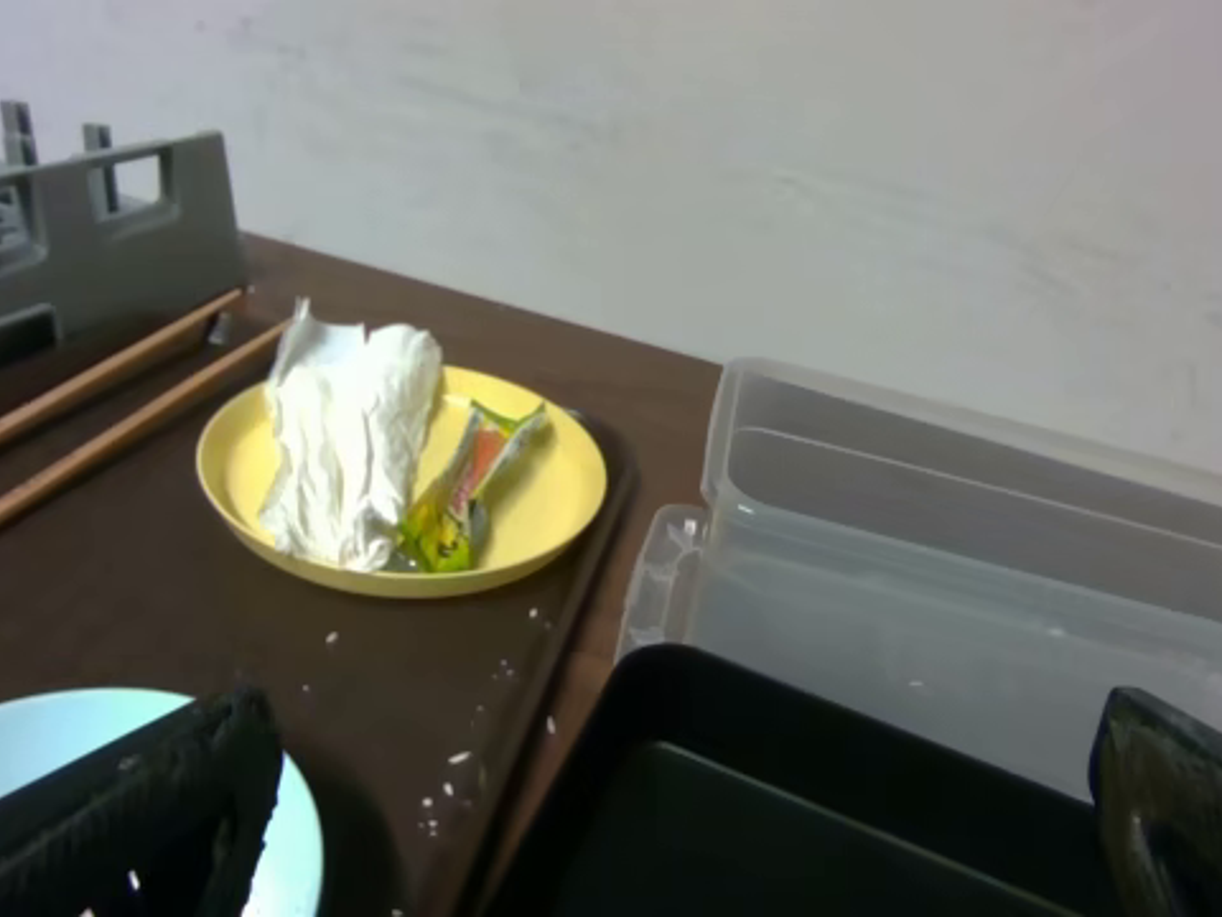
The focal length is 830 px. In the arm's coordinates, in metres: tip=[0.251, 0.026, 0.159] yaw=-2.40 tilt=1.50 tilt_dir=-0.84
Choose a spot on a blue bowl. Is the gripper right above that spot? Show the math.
Blue bowl: pixel (21, 747)
Going straight down, the gripper lands: below the picture
Gap right in the picture ≈ -0.149 m
Gap up in the picture ≈ 0.081 m
Picture right, in the arm's axes = (cos(yaw), sin(yaw)) = (cos(-2.40), sin(-2.40)) = (-0.737, -0.675)
Picture up, in the arm's axes = (-sin(yaw), cos(yaw)) = (0.675, -0.737)
Move = gap right × picture right + gap up × picture up = -0.149 × (-0.737, -0.675) + 0.081 × (0.675, -0.737) = (0.164, 0.041) m
Goal = tip + move = (0.251, 0.026) + (0.164, 0.041) = (0.415, 0.067) m
Length of the move = √(0.164² + 0.041²) = 0.169 m
Lined up (within 0.02 m)? 0.169 ≥ 0.02, so no
